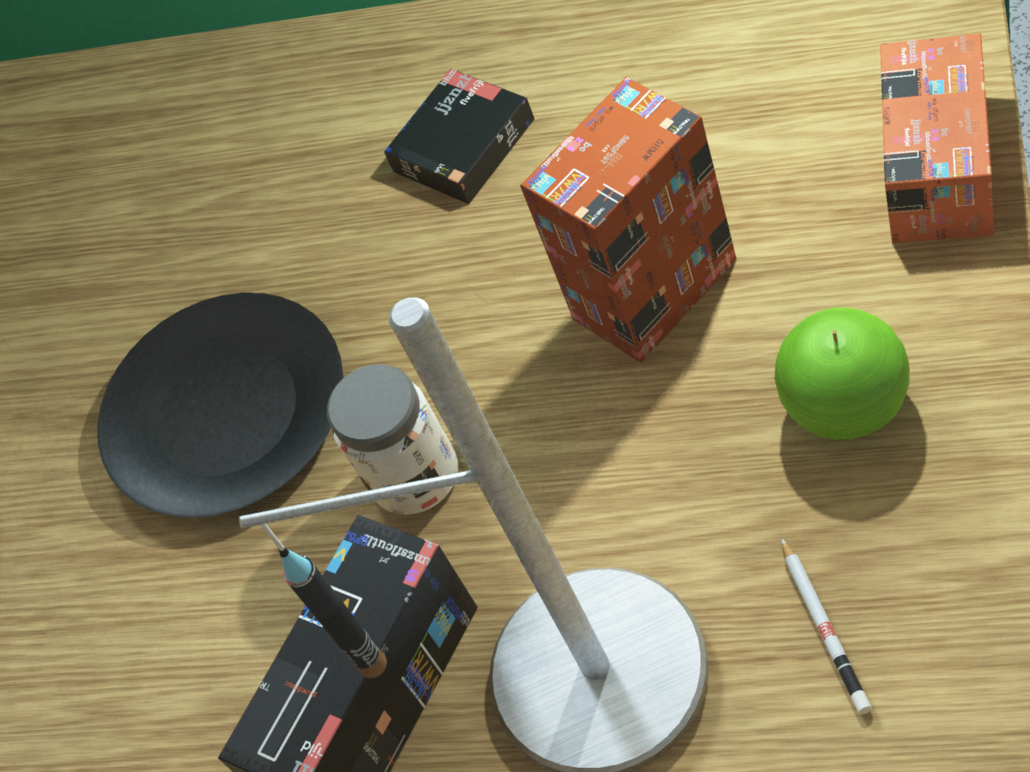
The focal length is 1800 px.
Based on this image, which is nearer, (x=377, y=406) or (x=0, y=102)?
(x=377, y=406)

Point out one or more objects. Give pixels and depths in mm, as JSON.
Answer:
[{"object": "box", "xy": [632, 217], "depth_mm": 1122}]

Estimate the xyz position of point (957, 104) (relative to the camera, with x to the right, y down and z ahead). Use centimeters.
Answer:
(29.2, -18.6, 119.0)

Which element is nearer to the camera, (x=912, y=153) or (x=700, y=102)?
(x=912, y=153)

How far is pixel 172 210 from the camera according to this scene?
55.36 inches

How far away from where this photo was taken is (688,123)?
1.122m

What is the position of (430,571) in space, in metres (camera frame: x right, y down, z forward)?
(-0.051, 0.112, 1.084)

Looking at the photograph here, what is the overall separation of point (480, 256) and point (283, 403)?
178 millimetres

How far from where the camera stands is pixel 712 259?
122.5 centimetres

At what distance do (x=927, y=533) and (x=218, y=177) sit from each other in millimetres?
627

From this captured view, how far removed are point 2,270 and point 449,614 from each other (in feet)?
1.711

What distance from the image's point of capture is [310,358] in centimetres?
128.2

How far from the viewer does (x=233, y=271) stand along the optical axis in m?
1.358

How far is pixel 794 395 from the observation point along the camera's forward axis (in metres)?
1.117

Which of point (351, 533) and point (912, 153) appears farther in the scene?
point (912, 153)

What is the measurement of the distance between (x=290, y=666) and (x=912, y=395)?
43.2cm

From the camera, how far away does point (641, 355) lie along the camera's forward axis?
4.001 ft

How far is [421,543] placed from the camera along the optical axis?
1086 millimetres
